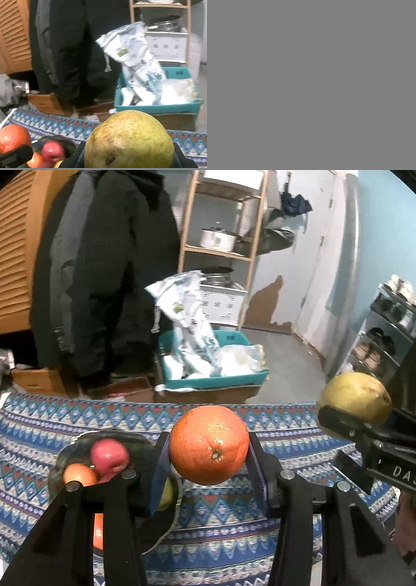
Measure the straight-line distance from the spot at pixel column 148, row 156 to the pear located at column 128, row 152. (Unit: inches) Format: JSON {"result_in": 0.4}
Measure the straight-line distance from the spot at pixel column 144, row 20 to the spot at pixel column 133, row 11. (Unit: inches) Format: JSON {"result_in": 11.4}
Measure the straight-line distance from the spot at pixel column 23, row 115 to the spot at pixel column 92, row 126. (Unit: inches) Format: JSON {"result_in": 14.2}
